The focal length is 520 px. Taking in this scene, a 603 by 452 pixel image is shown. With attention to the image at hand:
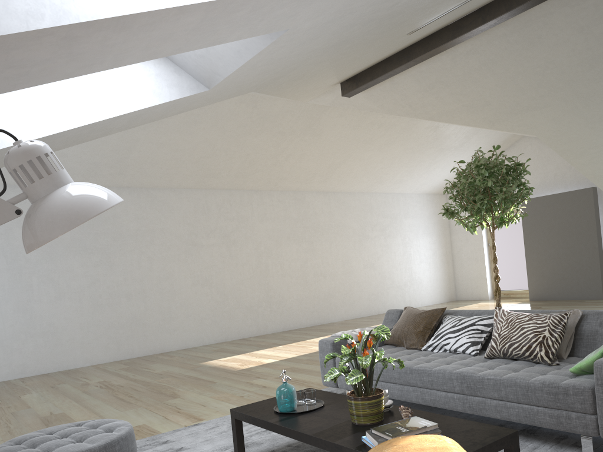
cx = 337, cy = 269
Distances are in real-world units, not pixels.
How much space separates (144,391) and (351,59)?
13.5 feet

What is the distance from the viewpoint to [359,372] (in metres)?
2.57

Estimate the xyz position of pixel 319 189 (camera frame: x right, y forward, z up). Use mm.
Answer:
(-380, 10899, 1660)

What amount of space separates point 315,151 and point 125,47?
24.4 ft

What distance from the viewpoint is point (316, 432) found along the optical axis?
2563 mm

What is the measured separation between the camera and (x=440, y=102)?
7255 mm

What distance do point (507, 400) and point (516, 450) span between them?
733 mm

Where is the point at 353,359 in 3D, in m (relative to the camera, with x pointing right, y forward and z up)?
(0.08, 2.64, -0.46)

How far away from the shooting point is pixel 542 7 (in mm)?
5297

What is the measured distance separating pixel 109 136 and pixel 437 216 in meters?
8.32

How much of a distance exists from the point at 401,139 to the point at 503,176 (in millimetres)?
5841

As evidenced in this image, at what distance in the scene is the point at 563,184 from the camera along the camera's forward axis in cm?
1112

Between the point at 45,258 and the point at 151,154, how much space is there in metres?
2.18

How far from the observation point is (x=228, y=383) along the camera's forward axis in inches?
222

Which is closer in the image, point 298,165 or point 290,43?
point 290,43

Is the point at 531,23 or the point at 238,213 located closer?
the point at 531,23

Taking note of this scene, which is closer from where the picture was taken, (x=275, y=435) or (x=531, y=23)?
(x=275, y=435)

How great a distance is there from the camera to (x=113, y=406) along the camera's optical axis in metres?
5.04

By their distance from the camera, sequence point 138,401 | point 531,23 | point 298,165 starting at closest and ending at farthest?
1. point 138,401
2. point 531,23
3. point 298,165

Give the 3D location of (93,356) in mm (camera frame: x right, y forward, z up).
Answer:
(-3761, 8064, -1352)

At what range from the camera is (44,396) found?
588 centimetres

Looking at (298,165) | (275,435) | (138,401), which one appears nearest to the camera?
(275,435)

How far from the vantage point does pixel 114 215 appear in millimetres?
8375
